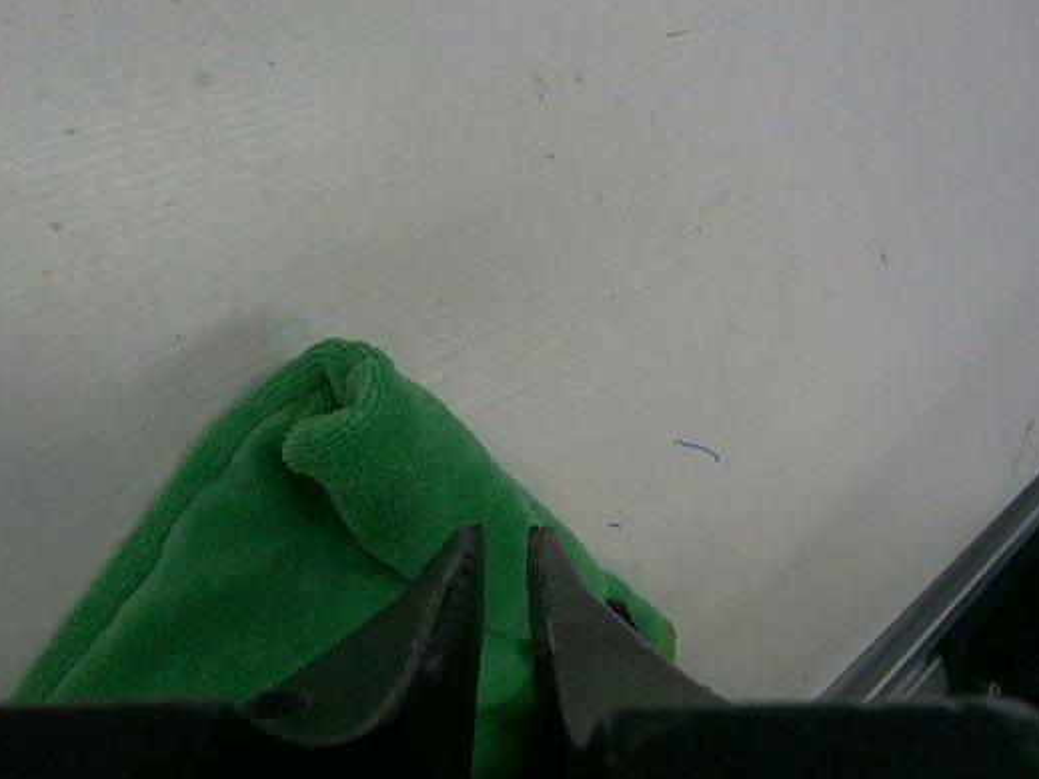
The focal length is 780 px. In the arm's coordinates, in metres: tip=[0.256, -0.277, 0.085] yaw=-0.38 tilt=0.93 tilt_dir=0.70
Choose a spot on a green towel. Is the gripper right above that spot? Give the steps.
Green towel: pixel (331, 483)
Going straight down, the gripper lands at: (404, 494)
Offset right in the picture ≈ -0.018 m
Offset up in the picture ≈ 0.004 m
Picture right, in the arm's axes = (cos(yaw), sin(yaw)) = (cos(-0.38), sin(-0.38)) = (0.929, -0.371)
Picture up, in the arm's axes = (-sin(yaw), cos(yaw)) = (0.371, 0.929)
Move = offset right · picture right + offset up · picture up = -0.018 · (0.929, -0.371) + 0.004 · (0.371, 0.929) = (-0.015, 0.010) m
Target = tip + move = (0.256, -0.277) + (-0.015, 0.010) = (0.241, -0.267) m
Distance to move = √((-0.015)² + 0.010²) = 0.018 m
Lined up (within 0.02 m)? 0.018 < 0.02, so yes
